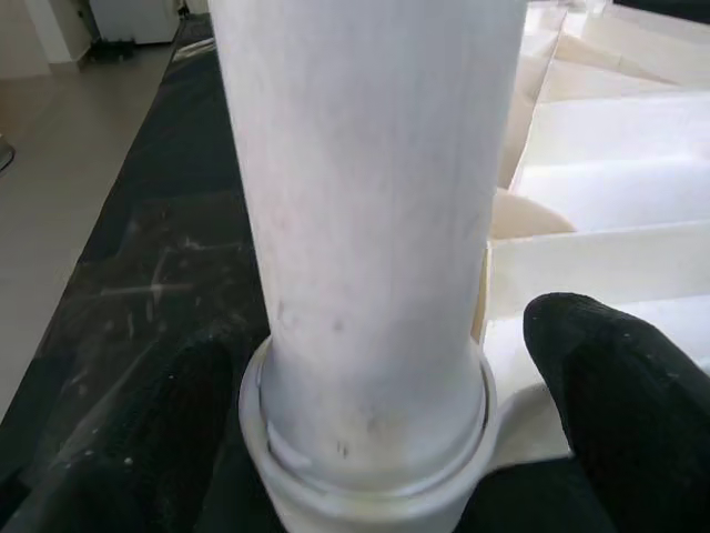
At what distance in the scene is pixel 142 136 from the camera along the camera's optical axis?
353mm

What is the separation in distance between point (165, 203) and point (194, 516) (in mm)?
235

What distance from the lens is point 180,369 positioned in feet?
0.242

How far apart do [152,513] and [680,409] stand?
73 mm

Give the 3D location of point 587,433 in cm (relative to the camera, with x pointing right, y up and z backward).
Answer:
(3.8, -2.8, -7.6)

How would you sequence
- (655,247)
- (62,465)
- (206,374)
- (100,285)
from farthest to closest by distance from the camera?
(100,285) → (655,247) → (206,374) → (62,465)

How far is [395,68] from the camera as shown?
4.9cm

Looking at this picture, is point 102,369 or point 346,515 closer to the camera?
point 346,515

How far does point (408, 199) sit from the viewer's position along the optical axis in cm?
5.5

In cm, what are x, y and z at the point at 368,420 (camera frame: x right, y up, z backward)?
(0.1, -2.4, -7.0)

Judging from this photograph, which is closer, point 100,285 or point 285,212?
point 285,212

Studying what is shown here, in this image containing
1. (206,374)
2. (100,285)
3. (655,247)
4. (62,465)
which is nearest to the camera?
(62,465)

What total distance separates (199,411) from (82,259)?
201mm

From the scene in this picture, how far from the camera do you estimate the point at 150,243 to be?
0.796 feet

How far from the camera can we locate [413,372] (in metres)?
0.068

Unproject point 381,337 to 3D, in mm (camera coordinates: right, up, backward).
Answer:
(3, -10, -63)

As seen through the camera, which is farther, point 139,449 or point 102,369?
point 102,369

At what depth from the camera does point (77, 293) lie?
8.48 inches

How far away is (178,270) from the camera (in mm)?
224

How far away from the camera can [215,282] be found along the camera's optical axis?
8.48 inches

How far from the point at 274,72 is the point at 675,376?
0.219 feet
